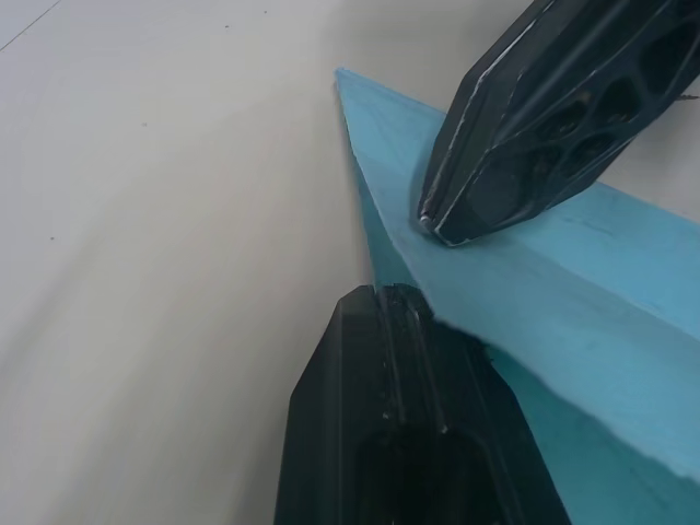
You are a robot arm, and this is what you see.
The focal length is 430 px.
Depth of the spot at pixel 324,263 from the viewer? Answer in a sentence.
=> It's roughly 0.114m from the lens.
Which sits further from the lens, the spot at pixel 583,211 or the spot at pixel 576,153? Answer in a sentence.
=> The spot at pixel 583,211 is more distant.
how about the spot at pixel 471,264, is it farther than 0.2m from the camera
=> No
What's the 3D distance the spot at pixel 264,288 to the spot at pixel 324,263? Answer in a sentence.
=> That's roughly 0.017m.
